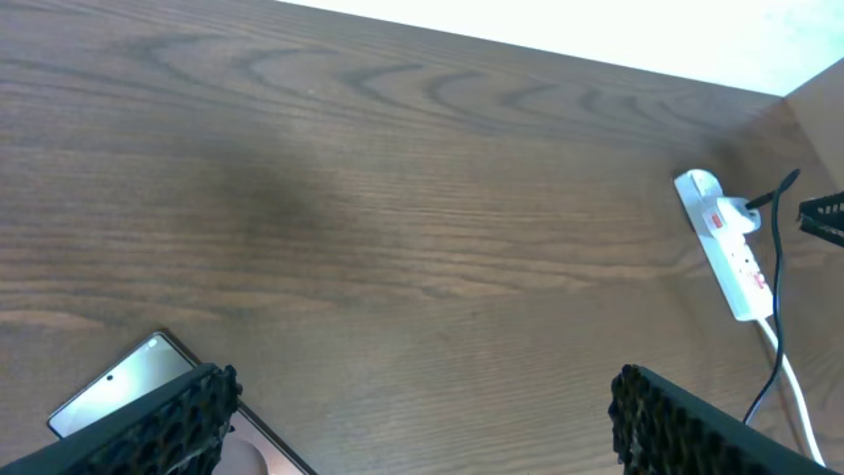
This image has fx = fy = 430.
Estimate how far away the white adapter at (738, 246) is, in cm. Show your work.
True span: about 20.0 cm
Endpoints: (703, 170), (769, 314)
Apparent span = sqrt((769 - 703)^2 + (314 - 170)^2) = 158 px
Distance = focal length * true span / apparent span = 430 * 20.0 / 158 = 54.4 cm
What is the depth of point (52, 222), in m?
0.306
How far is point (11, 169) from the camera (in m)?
0.310
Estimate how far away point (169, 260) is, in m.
0.324
